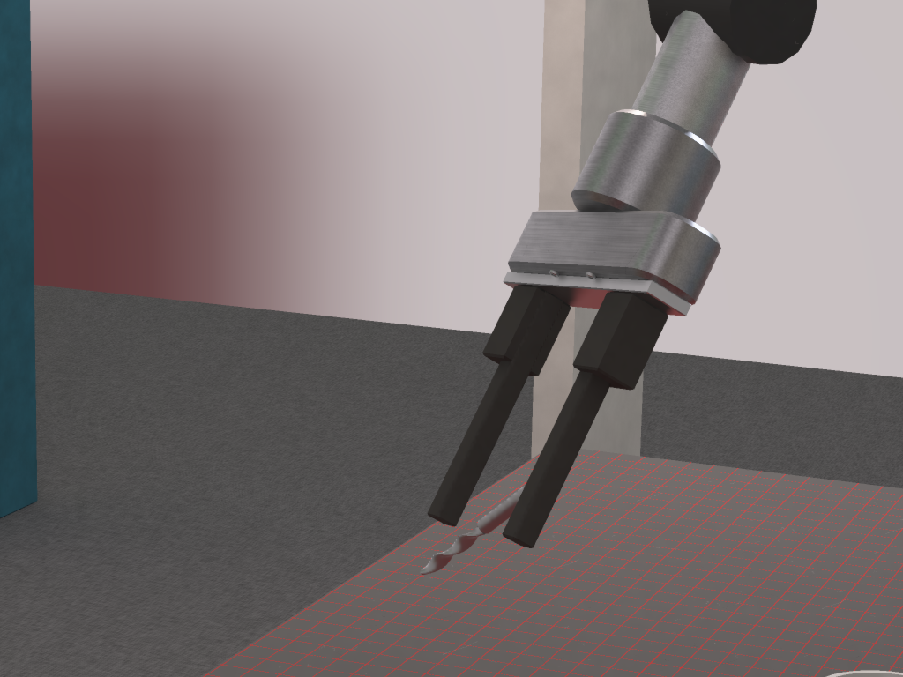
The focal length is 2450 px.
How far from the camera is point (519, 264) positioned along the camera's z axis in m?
1.127

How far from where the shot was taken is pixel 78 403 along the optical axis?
5.379 m

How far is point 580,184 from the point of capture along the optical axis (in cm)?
108.6

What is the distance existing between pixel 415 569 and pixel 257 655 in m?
0.186

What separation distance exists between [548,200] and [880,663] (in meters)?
1.439

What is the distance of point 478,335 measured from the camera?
20.225 ft

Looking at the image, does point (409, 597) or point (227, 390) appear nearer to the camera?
point (409, 597)

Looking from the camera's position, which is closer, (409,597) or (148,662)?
(409,597)

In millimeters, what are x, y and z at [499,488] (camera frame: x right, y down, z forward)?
(34, 105, 1716)

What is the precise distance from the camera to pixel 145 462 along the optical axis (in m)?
4.910

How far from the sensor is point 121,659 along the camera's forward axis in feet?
12.391

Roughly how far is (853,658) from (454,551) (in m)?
0.391

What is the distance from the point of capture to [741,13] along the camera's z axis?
3.546 ft

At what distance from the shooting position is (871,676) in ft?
3.712

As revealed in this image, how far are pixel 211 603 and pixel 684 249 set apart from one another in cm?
310.0

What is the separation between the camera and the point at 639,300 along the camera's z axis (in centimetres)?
103.8

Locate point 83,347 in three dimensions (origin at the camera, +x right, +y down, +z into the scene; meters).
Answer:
(-0.892, 0.022, 5.927)

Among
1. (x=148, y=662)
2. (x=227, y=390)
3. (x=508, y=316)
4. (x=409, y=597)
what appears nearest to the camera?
(x=508, y=316)

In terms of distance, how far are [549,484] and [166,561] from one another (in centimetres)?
329.3

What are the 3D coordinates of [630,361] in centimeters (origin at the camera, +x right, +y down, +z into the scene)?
(7.6, 1.0, 103.8)

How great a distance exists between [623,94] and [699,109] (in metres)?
1.791

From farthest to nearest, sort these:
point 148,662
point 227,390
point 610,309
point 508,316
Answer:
1. point 227,390
2. point 148,662
3. point 508,316
4. point 610,309

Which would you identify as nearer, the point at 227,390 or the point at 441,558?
the point at 441,558
